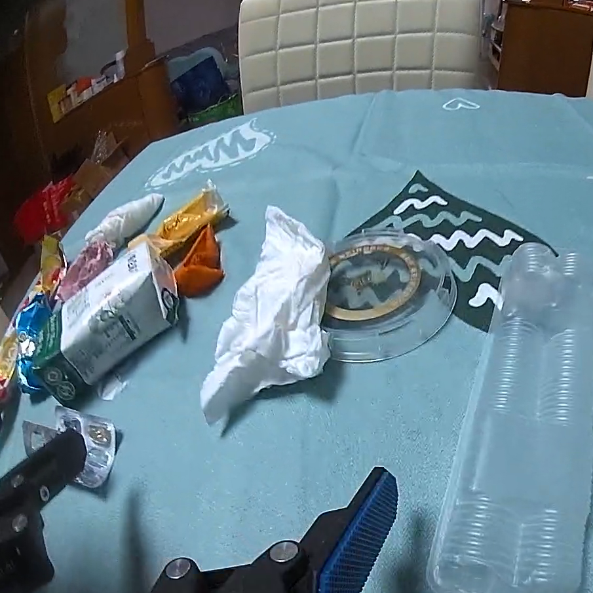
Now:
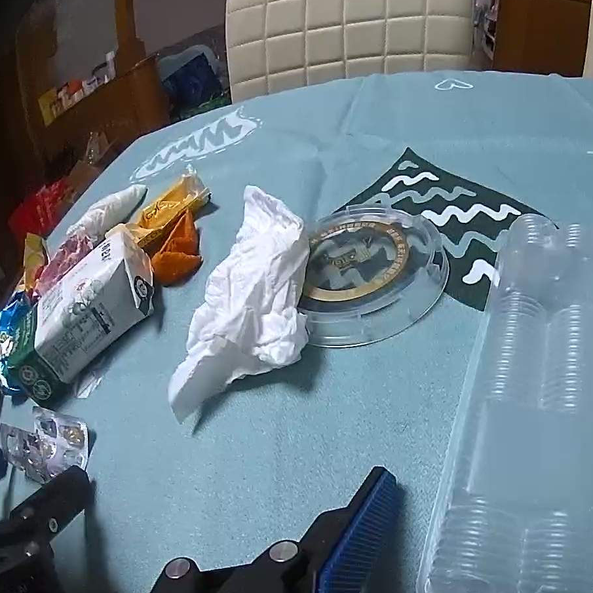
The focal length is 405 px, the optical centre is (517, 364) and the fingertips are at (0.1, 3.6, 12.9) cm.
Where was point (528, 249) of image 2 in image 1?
[528, 278]
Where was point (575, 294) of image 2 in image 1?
[570, 319]
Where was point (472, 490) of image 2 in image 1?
[477, 488]
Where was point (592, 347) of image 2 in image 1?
[584, 367]
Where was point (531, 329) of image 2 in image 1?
[530, 350]
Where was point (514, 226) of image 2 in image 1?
[516, 253]
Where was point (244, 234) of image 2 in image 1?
[267, 253]
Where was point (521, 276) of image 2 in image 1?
[522, 303]
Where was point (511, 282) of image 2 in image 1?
[513, 307]
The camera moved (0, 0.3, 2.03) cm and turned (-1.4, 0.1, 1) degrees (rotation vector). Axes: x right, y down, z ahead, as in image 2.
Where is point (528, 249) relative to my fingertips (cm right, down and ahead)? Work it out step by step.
Match in image 1: (528, 278)
Lens distortion: too large to triangulate
Depth: about 17.0 cm
Right of the camera = (x - centre x) * depth / focal length = (528 - 517) * 17.0 / 405 = 0.5 cm
Down from the camera = (y - centre y) * depth / focal length = (249 - 364) * 17.0 / 405 = -4.8 cm
Offset = (right, down, depth) - fingertips = (0.5, -4.8, 17.0) - (0.1, 3.6, 12.9) = (0.4, -8.4, 4.1) cm
Is that point where the fingertips would close? no
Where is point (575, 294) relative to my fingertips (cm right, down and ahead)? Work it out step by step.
Match in image 1: (570, 319)
Lens distortion: small
Corrected for the turn = (570, 319) rotated by (1.4, -0.1, -1) degrees = (569, 308)
Shift in y = 308 - 294 = 14 px
Pixels from centre = 308 - 364 = -56 px
Depth = (focal length * move down - pixels from centre * move ahead) / shift = (405 * 0.3 - (-56) * 2.03) / 14 = (121.5 - (-113.68)) / 14 = 235.18 / 14 = 16.8 cm
Right of the camera = (x - centre x) * depth / focal length = (575 - 517) * 16.8 / 405 = 2.4 cm
Down from the camera = (y - centre y) * depth / focal length = (294 - 364) * 16.8 / 405 = -2.9 cm
Offset = (right, down, depth) - fingertips = (2.4, -2.9, 16.8) - (0.1, 3.6, 12.9) = (2.3, -6.5, 3.9) cm
Is that point where the fingertips would close? no
